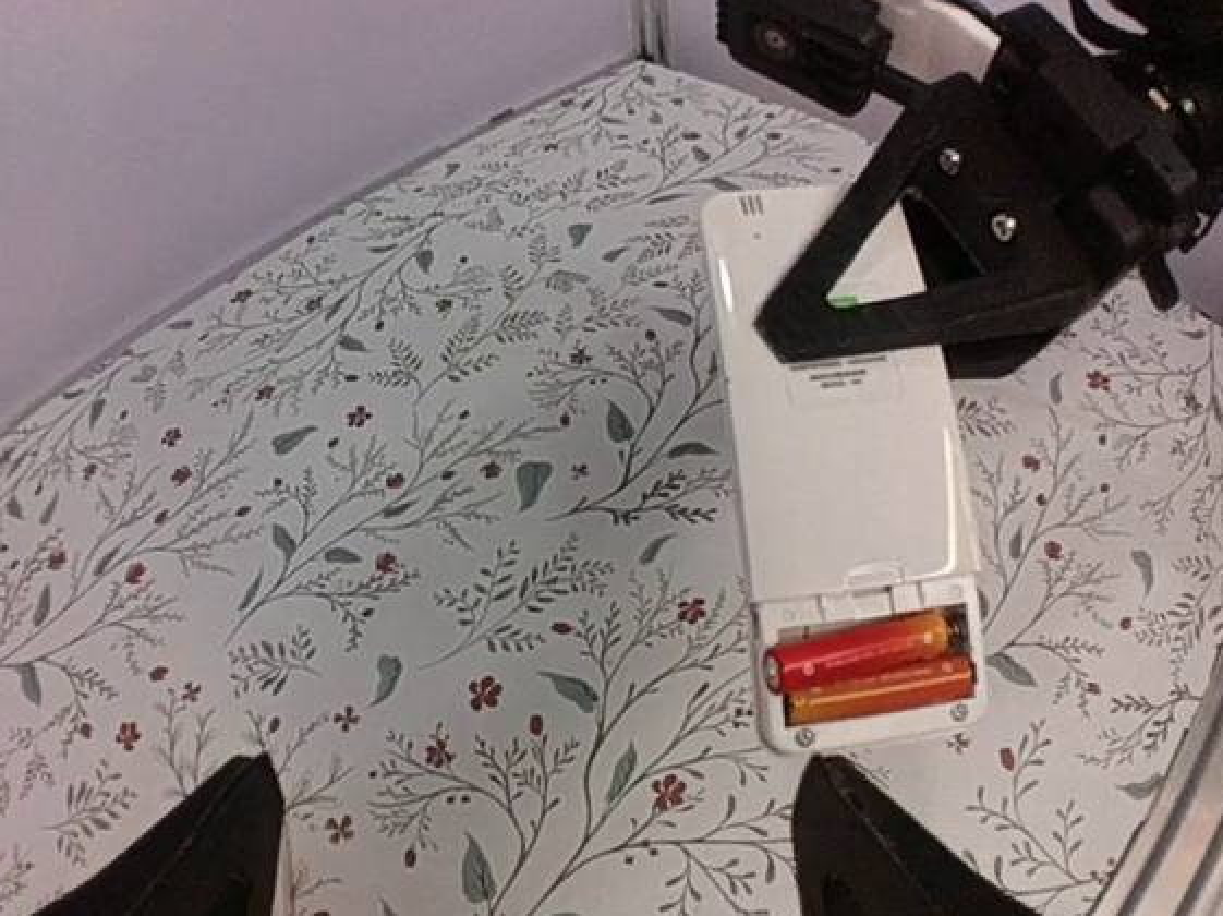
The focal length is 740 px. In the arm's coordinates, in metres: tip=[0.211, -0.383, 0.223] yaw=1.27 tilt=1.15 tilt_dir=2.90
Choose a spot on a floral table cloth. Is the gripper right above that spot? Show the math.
Floral table cloth: pixel (391, 480)
Going straight down, the gripper lands at: (605, 908)
Error right in the image ≈ -0.113 m
Error up in the image ≈ 0.230 m
Image right, in the arm's axes = (cos(yaw), sin(yaw)) = (cos(1.27), sin(1.27)) = (0.296, 0.955)
Image up, in the arm's axes = (-sin(yaw), cos(yaw)) = (-0.955, 0.296)
Move = error right × image right + error up × image up = -0.113 × (0.296, 0.955) + 0.230 × (-0.955, 0.296) = (-0.253, -0.040) m
New position = tip + move = (0.211, -0.383) + (-0.253, -0.040) = (-0.042, -0.423) m
Length of the move = √((-0.253)² + (-0.040)²) = 0.256 m
Lined up (within 0.02 m)? 0.256 ≥ 0.02, so no
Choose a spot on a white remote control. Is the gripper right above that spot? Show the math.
White remote control: pixel (836, 446)
Going straight down, the gripper lands at: (605, 908)
Error right in the image ≈ 0.064 m
Error up in the image ≈ 0.078 m
Image right, in the arm's axes = (cos(yaw), sin(yaw)) = (cos(1.27), sin(1.27)) = (0.296, 0.955)
Image up, in the arm's axes = (-sin(yaw), cos(yaw)) = (-0.955, 0.296)
Move = error right × image right + error up × image up = 0.064 × (0.296, 0.955) + 0.078 × (-0.955, 0.296) = (-0.056, 0.084) m
New position = tip + move = (0.211, -0.383) + (-0.056, 0.084) = (0.155, -0.299) m
Length of the move = √((-0.056)² + 0.084²) = 0.101 m
Lined up (within 0.02 m)? 0.101 ≥ 0.02, so no
